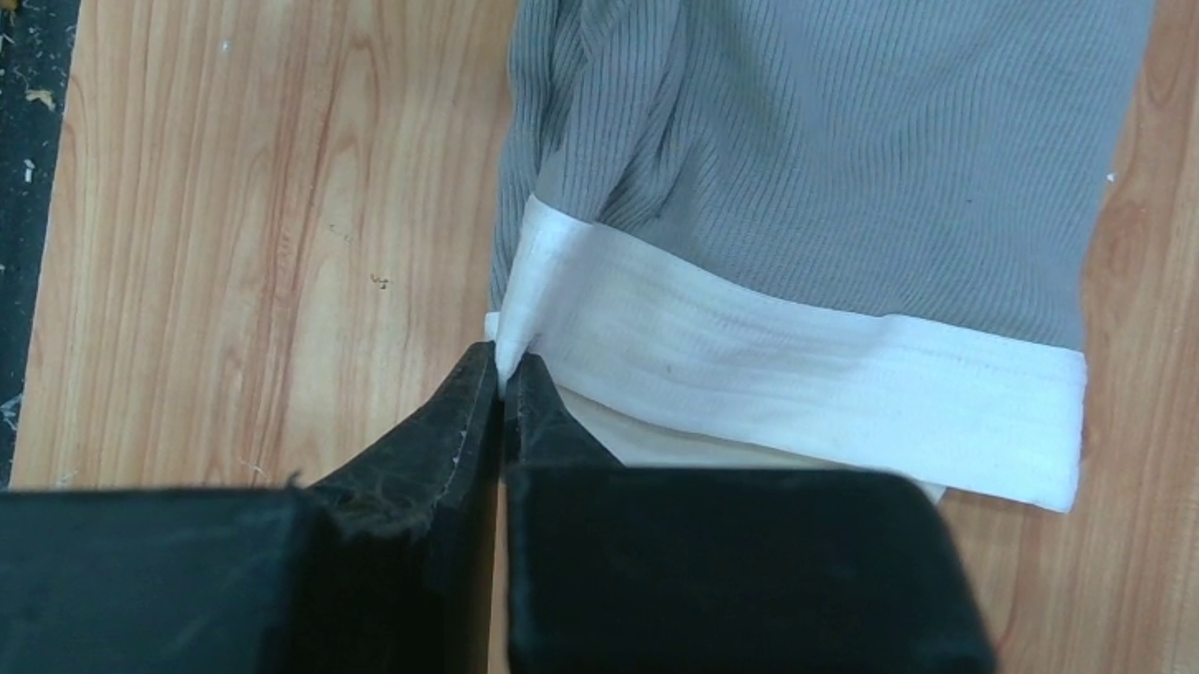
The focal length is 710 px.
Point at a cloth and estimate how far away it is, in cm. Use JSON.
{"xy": [822, 70], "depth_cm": 15.1}
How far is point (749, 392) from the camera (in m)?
0.15
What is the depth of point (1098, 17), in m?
0.15
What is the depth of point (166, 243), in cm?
17.8
